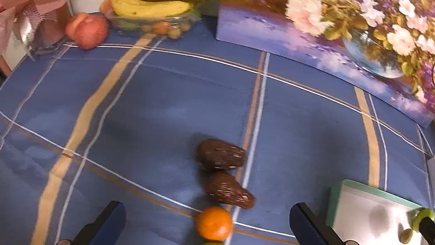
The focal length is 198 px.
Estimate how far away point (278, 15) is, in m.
0.265
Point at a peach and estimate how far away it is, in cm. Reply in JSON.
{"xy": [87, 30], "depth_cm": 29.1}
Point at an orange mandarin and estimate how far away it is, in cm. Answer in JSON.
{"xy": [214, 223], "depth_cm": 17.3}
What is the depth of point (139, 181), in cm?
21.4
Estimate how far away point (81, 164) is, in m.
0.219
